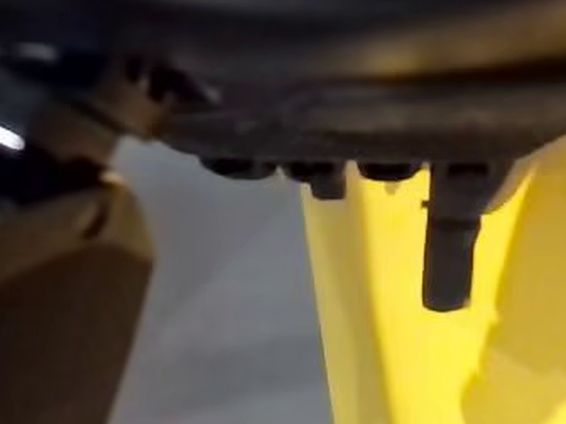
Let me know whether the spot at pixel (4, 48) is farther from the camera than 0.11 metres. nope
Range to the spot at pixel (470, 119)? 0.063 metres
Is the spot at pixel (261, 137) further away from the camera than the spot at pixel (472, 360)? nope
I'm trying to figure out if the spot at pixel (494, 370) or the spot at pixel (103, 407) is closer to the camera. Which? the spot at pixel (103, 407)
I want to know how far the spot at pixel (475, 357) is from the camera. 0.141 metres
